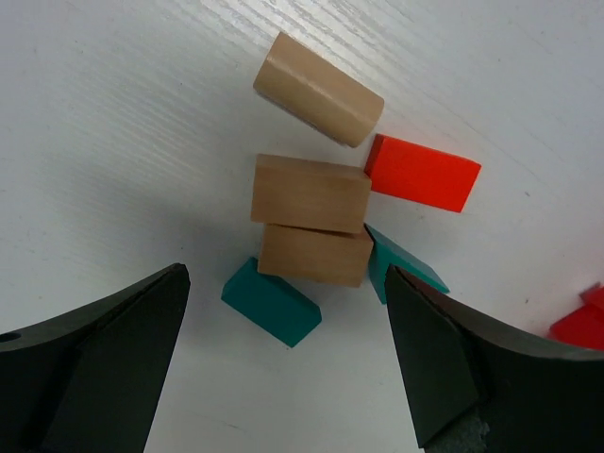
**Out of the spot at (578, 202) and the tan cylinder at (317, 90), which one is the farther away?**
the spot at (578, 202)

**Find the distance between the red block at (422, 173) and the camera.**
roughly 17.0 cm

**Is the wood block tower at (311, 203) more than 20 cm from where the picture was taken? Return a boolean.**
false

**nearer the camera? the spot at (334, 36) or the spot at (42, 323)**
the spot at (42, 323)

